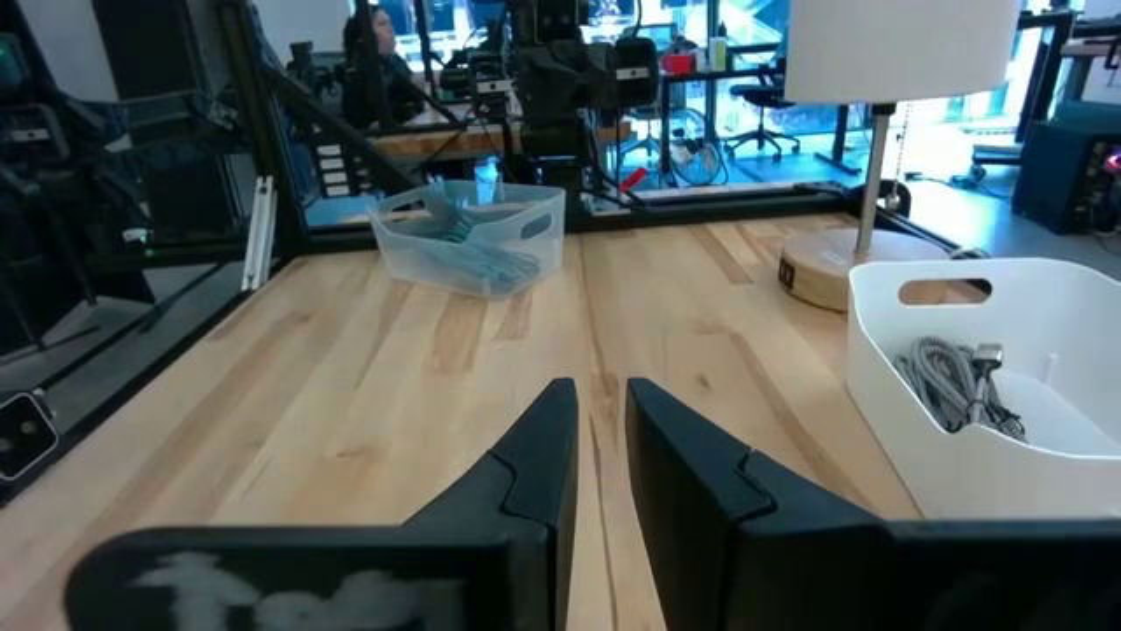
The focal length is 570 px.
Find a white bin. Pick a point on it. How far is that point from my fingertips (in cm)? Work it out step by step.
Where the fingertips would meet: pixel (613, 408), depth: about 10.9 cm
White bin: pixel (438, 218), depth: about 70.9 cm
Ahead = object depth - fingertip depth = 70.9 - 10.9 = 60.0 cm
Right of the fingertips: about -15.8 cm
Down from the fingertips: about -13.4 cm
Distance = sqrt(ahead^2 + right^2 + down^2) = sqrt(60.0^2 + (-15.8)^2 + (-13.4)^2) = 63.5 cm
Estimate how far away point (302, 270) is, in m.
0.697
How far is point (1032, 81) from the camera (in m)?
3.497
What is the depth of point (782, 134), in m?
4.523
